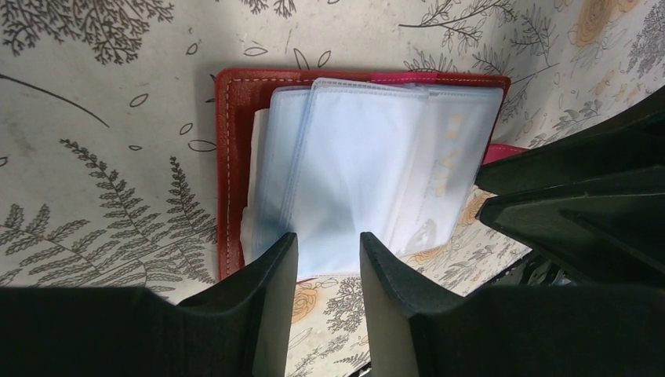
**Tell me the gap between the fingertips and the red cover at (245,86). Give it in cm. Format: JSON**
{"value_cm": 7.2}

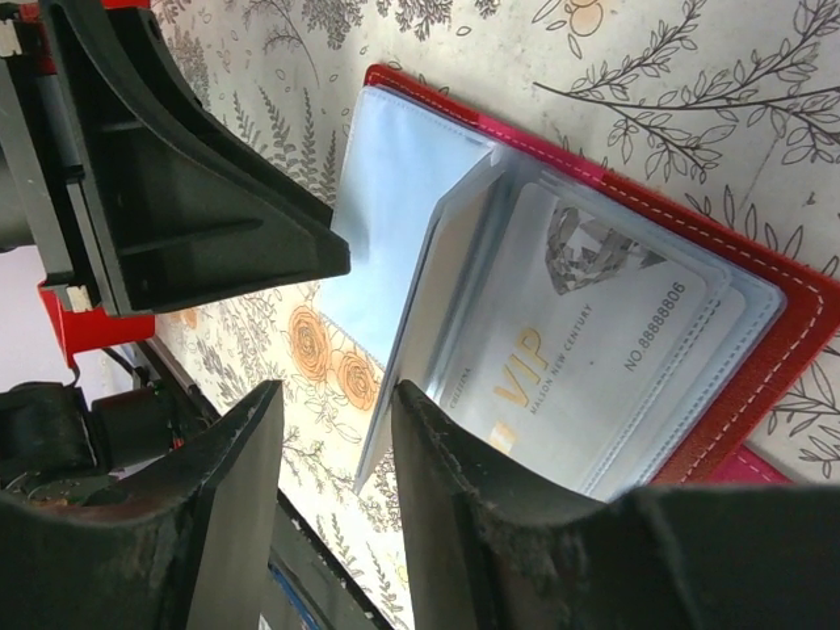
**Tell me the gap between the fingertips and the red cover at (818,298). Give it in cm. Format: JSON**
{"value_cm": 10.6}

